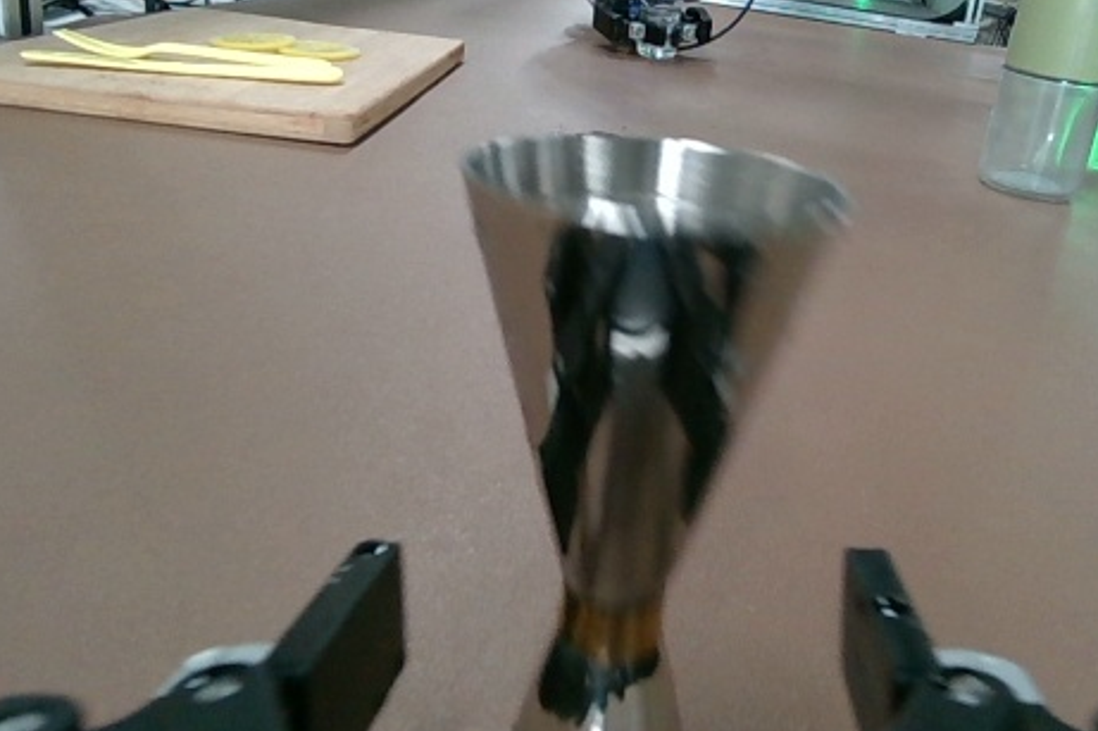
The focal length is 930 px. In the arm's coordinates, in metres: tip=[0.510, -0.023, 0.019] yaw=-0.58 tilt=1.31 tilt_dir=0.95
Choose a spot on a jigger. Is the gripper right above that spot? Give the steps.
Jigger: at (651, 291)
Spot straight below the gripper: (607, 720)
Offset right in the picture ≈ -0.002 m
Offset up in the picture ≈ -0.029 m (as if seen from straight overhead; perspective puts the point's pixel above the landing spot)
Picture right, in the arm's axes = (cos(yaw), sin(yaw)) = (cos(-0.58), sin(-0.58)) = (0.836, -0.548)
Picture up, in the arm's axes = (-sin(yaw), cos(yaw)) = (0.548, 0.836)
Move = offset right × picture right + offset up × picture up = -0.002 × (0.836, -0.548) + (-0.029) × (0.548, 0.836) = (-0.018, -0.023) m
New position = tip + move = (0.510, -0.023) + (-0.018, -0.023) = (0.492, -0.046) m
Length of the move = √((-0.018)² + (-0.023)²) = 0.029 m
Lined up (within 0.02 m)? 0.029 ≥ 0.02, so no
